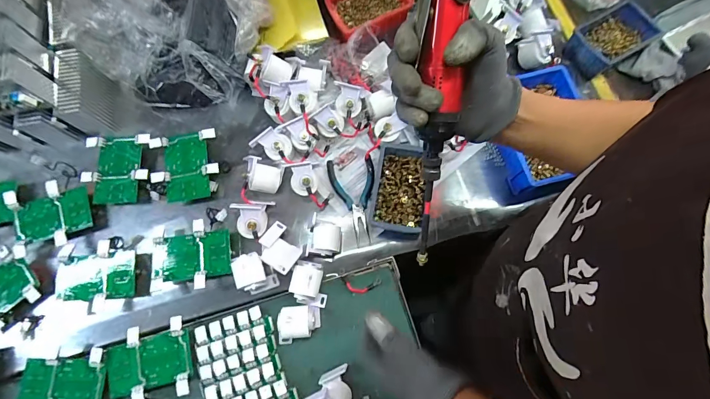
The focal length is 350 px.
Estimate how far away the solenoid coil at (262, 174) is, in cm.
59.1
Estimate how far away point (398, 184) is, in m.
0.560
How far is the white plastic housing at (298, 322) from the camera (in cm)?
53.1
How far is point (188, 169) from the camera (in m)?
0.586
